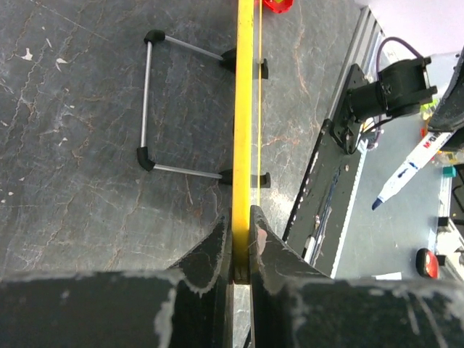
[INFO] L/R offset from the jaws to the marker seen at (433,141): right 10.8cm
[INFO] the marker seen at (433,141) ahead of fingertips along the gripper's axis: 4.5cm
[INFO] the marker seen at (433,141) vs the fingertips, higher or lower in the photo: higher
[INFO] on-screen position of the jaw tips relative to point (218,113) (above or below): below
